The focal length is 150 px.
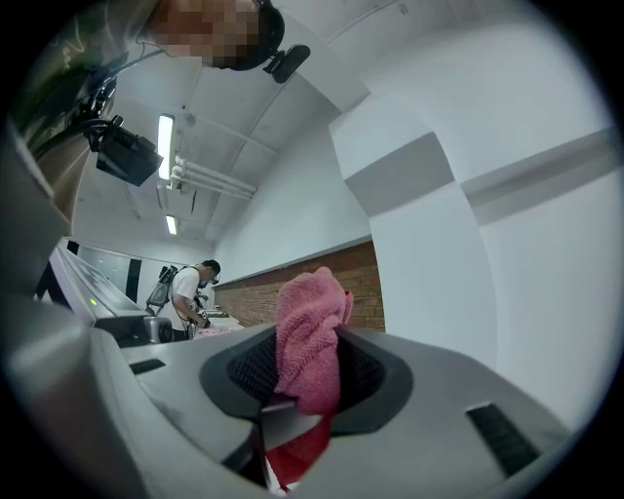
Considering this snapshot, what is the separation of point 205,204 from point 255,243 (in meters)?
2.04

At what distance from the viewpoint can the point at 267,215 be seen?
5.243 feet

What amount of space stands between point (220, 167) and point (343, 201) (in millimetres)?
2213

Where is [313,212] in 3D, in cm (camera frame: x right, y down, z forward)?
(2.2, -26.1, 103.2)

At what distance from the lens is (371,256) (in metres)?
0.80

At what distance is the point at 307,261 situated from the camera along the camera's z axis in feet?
3.88

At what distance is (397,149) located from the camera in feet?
1.39

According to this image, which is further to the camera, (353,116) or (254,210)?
(254,210)

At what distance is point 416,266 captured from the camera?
0.47 metres

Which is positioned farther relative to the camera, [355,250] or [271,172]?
[271,172]

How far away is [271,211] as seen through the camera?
1.55m

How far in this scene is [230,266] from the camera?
247.8cm

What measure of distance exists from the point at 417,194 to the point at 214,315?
3.01m

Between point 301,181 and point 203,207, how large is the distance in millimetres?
2745

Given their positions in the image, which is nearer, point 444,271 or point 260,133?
point 444,271

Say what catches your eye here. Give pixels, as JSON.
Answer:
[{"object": "pink cloth", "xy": [310, 323]}]

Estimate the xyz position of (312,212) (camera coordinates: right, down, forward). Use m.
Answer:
(0.015, -0.262, 1.037)

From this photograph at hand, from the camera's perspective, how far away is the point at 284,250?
122.8cm
